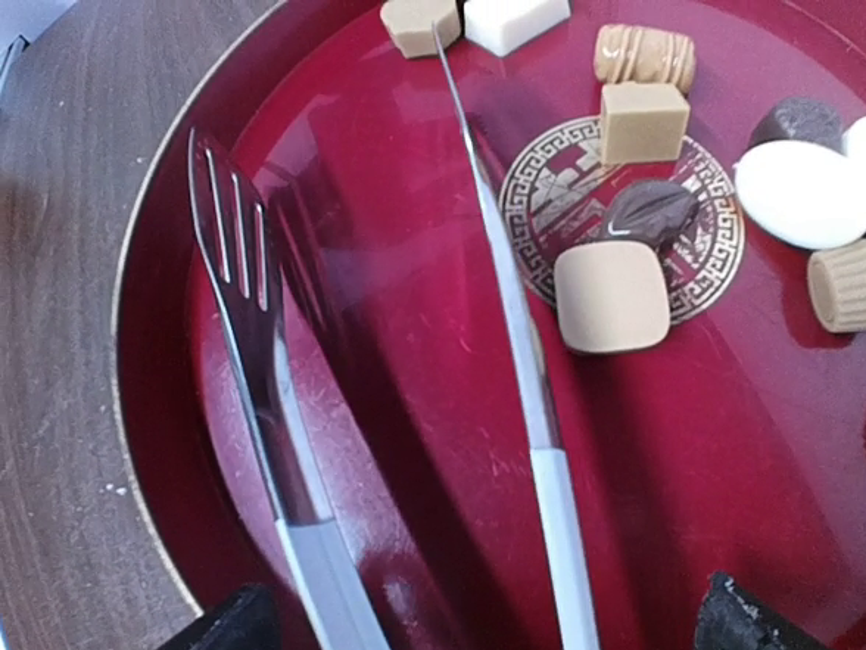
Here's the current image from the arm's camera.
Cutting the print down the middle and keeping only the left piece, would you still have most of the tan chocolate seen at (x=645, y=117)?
no
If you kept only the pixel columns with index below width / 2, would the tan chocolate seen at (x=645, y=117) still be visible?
no
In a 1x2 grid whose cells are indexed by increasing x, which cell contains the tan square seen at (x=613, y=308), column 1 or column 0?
column 1
